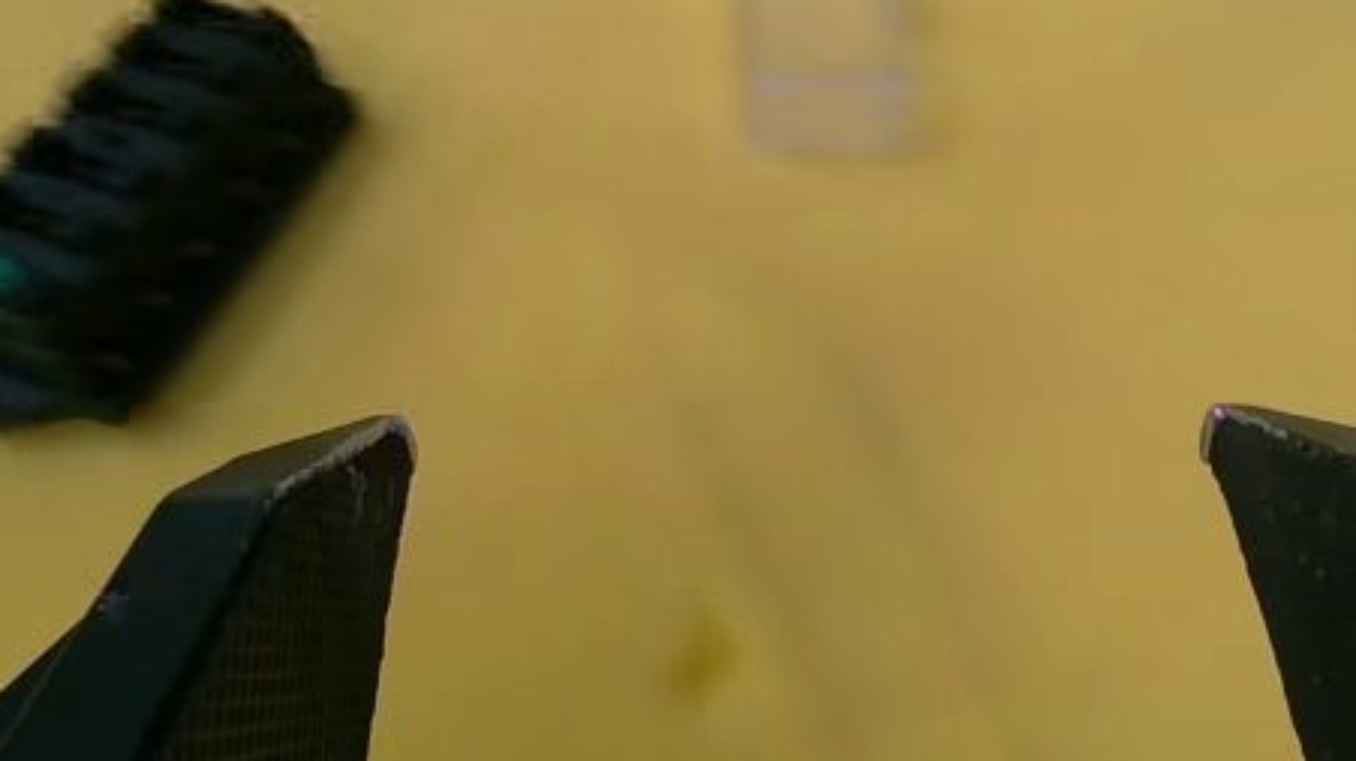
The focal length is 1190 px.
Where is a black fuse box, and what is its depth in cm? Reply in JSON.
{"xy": [82, 263], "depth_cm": 20.9}
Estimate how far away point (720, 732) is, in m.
0.192
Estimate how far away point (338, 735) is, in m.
0.082
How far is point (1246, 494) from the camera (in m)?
0.098
